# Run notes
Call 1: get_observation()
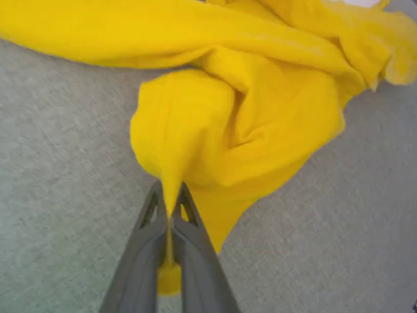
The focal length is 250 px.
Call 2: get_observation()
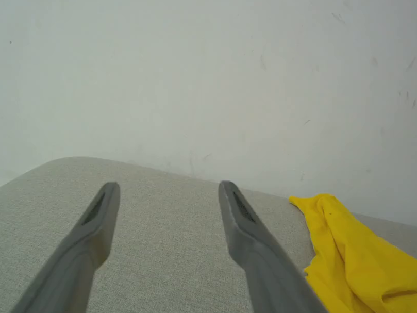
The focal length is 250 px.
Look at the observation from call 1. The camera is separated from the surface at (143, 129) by 11 centimeters.
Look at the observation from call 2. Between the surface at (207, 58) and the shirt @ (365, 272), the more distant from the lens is the surface at (207, 58).
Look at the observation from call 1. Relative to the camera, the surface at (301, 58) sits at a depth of 15 centimeters.
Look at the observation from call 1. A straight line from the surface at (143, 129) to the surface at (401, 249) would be 19 centimeters long.
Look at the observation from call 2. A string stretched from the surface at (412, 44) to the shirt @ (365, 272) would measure 44 centimeters.
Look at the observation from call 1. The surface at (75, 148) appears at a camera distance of 12 centimeters.
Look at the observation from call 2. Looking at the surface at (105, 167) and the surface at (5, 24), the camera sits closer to the surface at (105, 167).
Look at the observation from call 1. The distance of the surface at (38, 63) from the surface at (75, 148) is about 5 centimeters.
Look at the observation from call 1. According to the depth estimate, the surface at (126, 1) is 12 centimeters from the camera.
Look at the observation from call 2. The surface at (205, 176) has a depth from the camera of 67 centimeters.
